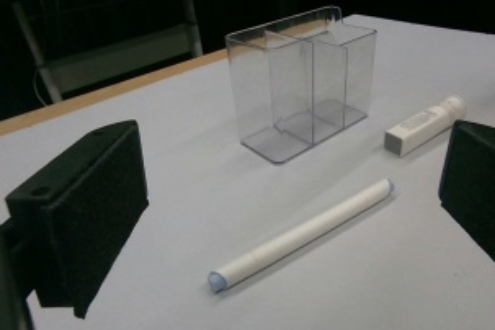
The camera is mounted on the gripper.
Given the white marker located at (226, 276) and the short white tube located at (414, 133), the farther one from the lens is the short white tube.
Measured across, the short white tube located at (414, 133) comes to 0.9 inches.
